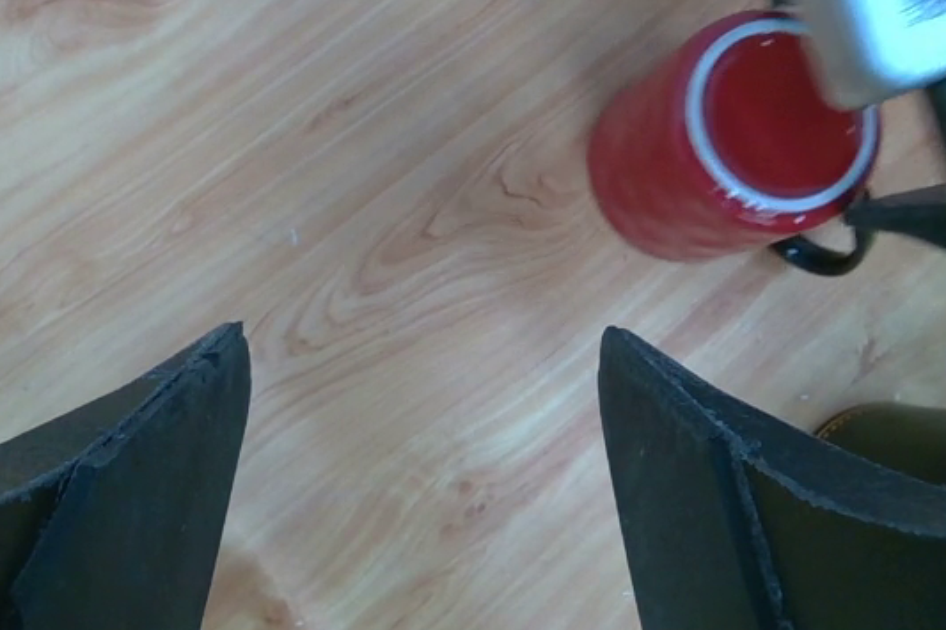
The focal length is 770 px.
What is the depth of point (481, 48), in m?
0.348
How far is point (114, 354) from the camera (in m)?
0.318
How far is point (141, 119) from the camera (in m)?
0.330
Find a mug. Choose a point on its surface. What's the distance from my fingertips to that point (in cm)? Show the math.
Where the fingertips would meet: pixel (421, 342), depth ≈ 14.9 cm
Mug: pixel (732, 164), depth ≈ 26.1 cm
Ahead = object depth - fingertip depth = 26.1 - 14.9 = 11.2 cm
Right of the fingertips ≈ 10.5 cm
Down from the fingertips ≈ -4.7 cm
Distance = √(ahead² + right² + down²) = √(11.2² + 10.5² + (-4.7)²) = 16.1 cm
